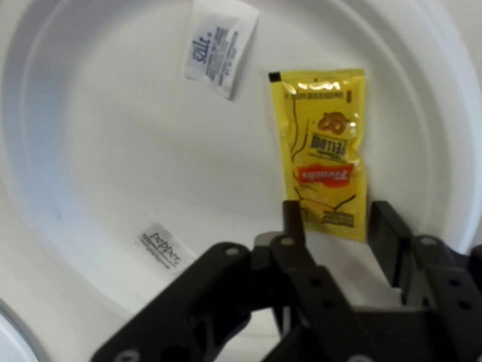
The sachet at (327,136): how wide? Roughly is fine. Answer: 3 centimeters
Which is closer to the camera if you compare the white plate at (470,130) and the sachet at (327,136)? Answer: the white plate
